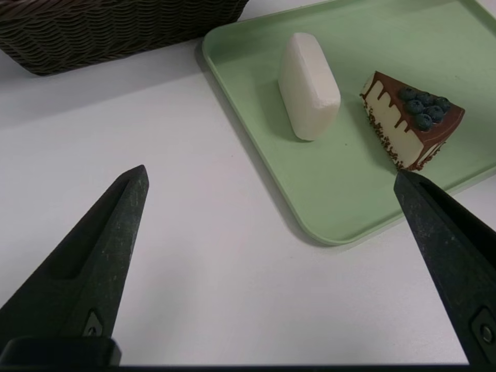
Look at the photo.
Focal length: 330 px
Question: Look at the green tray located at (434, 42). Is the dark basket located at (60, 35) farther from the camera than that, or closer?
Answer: closer

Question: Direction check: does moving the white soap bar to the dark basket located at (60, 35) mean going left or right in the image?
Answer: left

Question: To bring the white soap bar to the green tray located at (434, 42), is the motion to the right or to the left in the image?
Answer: right

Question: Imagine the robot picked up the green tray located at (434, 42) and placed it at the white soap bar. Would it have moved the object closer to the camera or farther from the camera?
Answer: closer

